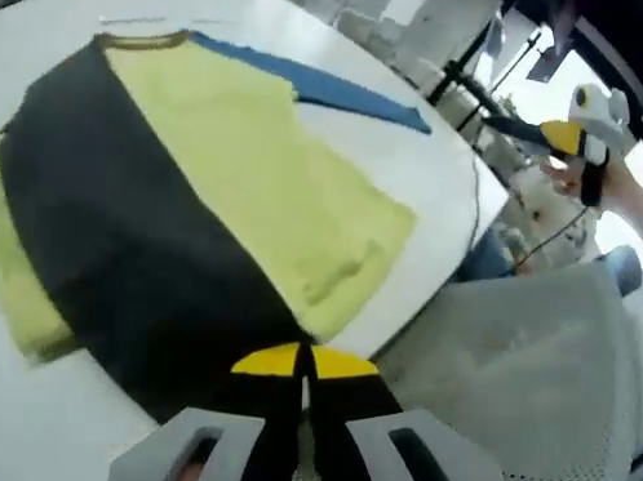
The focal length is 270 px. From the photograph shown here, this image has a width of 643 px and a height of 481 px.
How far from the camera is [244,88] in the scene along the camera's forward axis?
0.25 metres

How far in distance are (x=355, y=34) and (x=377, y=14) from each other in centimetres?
85.1

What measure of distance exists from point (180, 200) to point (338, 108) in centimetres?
27.4

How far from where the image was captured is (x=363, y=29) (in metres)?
2.67

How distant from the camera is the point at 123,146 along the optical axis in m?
0.14

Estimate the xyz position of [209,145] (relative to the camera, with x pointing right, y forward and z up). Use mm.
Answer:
(-82, 183, 71)

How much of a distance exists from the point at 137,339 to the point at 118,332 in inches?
0.39

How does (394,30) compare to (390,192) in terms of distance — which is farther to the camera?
(394,30)

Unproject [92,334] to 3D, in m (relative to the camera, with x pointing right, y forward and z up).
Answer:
(-0.102, 0.085, -0.044)

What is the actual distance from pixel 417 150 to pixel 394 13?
4.21 metres

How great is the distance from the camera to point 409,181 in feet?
1.03

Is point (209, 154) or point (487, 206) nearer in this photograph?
point (209, 154)

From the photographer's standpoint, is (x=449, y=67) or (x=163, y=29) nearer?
(x=163, y=29)

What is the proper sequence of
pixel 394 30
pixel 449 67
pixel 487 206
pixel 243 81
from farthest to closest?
pixel 394 30 → pixel 449 67 → pixel 487 206 → pixel 243 81

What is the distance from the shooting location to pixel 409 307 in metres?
0.20

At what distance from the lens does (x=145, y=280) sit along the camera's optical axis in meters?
0.11

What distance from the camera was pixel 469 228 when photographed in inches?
13.11

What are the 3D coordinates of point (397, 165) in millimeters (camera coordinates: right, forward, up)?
(94, 322, 92)

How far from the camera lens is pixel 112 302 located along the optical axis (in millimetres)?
96

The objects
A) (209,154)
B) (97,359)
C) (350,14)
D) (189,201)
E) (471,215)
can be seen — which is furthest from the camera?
(350,14)

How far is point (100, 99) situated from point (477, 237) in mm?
447

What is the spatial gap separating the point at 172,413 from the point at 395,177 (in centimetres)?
30.1

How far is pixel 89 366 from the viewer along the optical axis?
0.08 m
